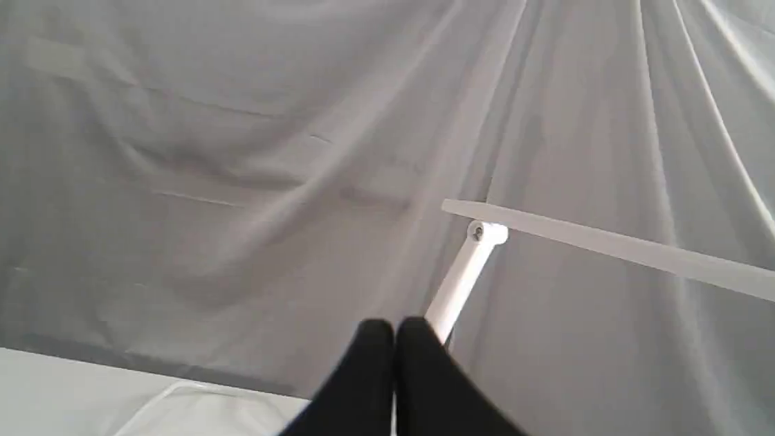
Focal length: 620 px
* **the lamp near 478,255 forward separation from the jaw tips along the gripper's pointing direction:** 37.1 centimeters
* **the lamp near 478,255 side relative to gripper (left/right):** right
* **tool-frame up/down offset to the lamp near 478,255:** down 14.2 centimeters
